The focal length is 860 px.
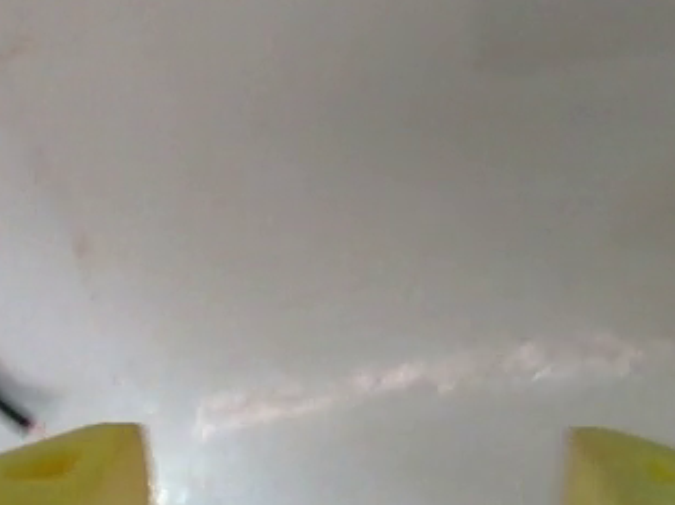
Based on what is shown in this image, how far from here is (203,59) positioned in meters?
0.129

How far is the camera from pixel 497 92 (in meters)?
0.118

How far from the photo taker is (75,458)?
0.085 m

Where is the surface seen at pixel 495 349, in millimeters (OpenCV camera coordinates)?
(24, 15, 133)

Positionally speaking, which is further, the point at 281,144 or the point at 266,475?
the point at 266,475

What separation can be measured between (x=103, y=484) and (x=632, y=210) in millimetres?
78

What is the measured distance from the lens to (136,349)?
15.1 cm

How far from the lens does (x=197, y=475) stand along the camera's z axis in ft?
0.516

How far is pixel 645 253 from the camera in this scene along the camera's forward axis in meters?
0.121

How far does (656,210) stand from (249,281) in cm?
6.3

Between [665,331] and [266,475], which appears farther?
[266,475]

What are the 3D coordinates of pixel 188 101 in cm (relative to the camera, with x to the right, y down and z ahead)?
(-2.3, -2.4, 13.2)

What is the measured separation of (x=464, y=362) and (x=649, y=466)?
2.07 inches

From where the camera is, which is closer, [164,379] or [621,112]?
[621,112]

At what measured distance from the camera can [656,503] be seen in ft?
0.248

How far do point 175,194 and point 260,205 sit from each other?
1.5 centimetres

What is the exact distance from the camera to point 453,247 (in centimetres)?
12.8

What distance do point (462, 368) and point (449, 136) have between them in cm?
3.7

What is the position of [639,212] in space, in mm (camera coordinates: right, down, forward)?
(42, -6, 119)

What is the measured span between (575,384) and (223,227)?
6.0 cm

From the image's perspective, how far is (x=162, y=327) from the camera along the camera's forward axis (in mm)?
148
